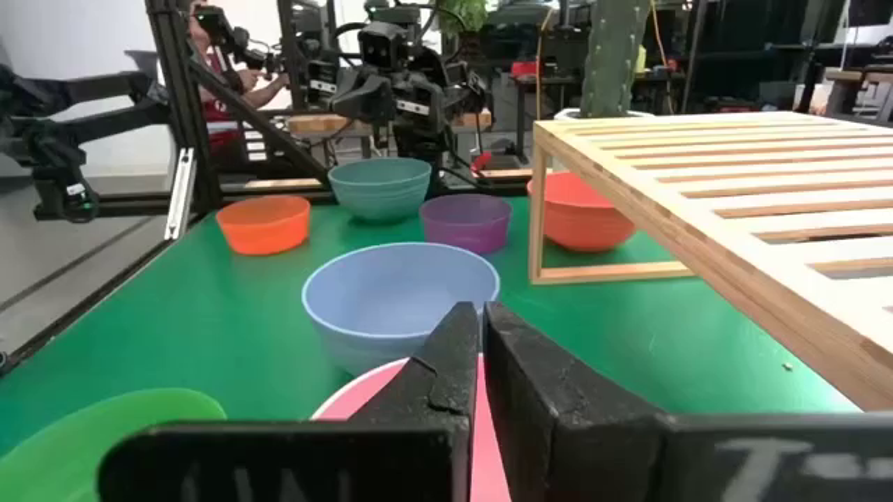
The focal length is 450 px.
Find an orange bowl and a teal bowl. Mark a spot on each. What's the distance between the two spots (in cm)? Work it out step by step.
Orange bowl: pixel (588, 227), depth ~ 48.7 cm
Teal bowl: pixel (392, 197), depth ~ 59.1 cm
Offset across the image ~ 22.6 cm
Depth offset = 59.1 - 48.7 = 10.4 cm
Distance = sqrt(offset across the image**2 + depth offset**2) = sqrt(22.6**2 + 10.4**2) = 24.9 cm
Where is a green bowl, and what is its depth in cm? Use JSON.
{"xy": [48, 467], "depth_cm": 25.4}
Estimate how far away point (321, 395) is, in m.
0.342
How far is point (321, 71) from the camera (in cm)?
59.3
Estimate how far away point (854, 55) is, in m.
2.556
